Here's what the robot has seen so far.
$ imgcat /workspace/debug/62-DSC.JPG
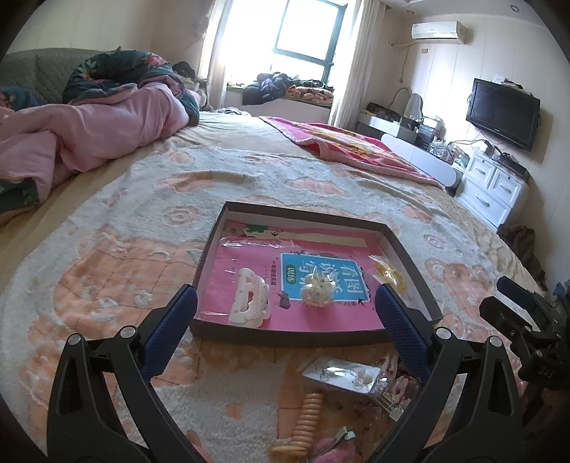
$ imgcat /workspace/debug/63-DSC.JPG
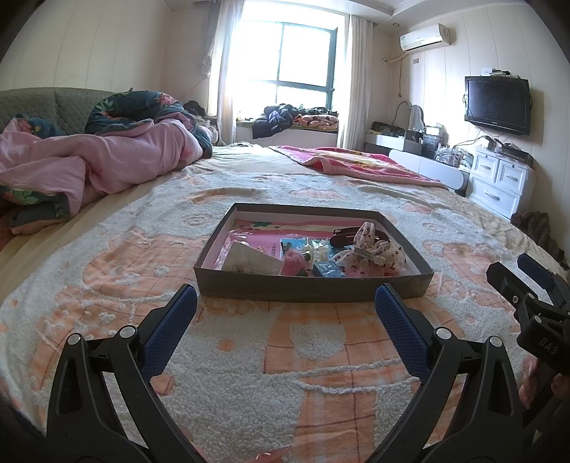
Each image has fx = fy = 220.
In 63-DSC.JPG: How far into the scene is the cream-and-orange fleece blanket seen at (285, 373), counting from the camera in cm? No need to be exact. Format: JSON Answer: {"answer_cm": 16}
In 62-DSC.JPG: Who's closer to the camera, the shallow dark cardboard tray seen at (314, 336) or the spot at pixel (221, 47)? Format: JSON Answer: {"answer": "shallow dark cardboard tray seen at (314, 336)"}
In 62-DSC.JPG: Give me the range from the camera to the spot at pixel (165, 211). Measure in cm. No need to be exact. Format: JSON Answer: {"answer_cm": 37}
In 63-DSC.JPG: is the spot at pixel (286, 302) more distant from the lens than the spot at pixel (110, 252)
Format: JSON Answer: {"answer": false}
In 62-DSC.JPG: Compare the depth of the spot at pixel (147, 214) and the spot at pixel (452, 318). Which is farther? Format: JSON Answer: {"answer": "spot at pixel (147, 214)"}
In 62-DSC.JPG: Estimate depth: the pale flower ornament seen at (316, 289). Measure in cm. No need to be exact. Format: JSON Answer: {"answer_cm": 24}
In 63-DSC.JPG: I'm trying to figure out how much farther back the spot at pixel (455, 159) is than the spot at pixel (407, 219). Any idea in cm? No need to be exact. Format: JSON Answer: {"answer_cm": 110}
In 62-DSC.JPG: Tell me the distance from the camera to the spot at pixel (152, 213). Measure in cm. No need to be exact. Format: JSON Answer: {"answer_cm": 35}
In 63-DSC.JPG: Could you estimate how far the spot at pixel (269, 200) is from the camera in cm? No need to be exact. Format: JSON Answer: {"answer_cm": 56}
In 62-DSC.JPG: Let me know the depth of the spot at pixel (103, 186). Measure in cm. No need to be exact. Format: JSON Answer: {"answer_cm": 38}
